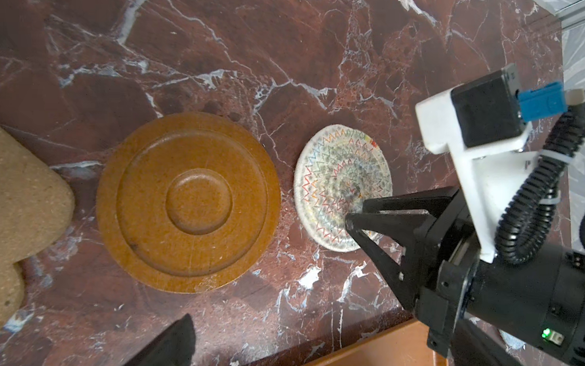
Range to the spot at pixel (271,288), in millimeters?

About 212 millimeters.

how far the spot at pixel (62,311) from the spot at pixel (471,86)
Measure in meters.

The distance is about 0.241 meters.

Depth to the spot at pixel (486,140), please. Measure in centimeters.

Roughly 11.7 centimeters from the viewpoint.

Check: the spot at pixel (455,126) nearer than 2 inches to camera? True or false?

false

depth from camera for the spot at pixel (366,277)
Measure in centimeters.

Somewhere near 24.9 centimeters.

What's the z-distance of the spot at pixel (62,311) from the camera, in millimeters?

That's 163 millimeters.

